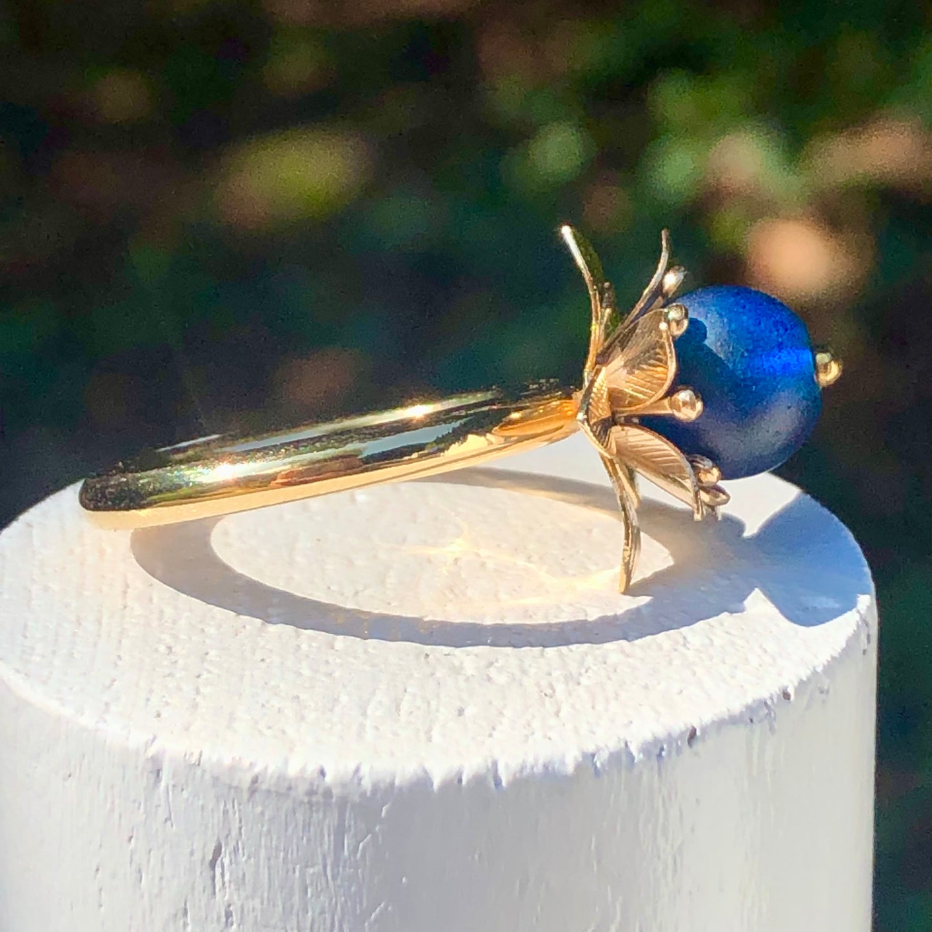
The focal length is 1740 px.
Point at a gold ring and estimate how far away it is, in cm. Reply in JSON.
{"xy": [628, 410], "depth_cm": 7.2}
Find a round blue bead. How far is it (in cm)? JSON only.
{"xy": [743, 381], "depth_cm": 7.1}
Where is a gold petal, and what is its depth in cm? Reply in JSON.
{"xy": [626, 518], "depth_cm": 7.2}
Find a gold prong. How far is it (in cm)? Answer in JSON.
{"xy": [674, 406], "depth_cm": 7.0}
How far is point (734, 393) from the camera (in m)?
0.071
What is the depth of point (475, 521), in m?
0.078
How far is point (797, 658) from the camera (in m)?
0.065
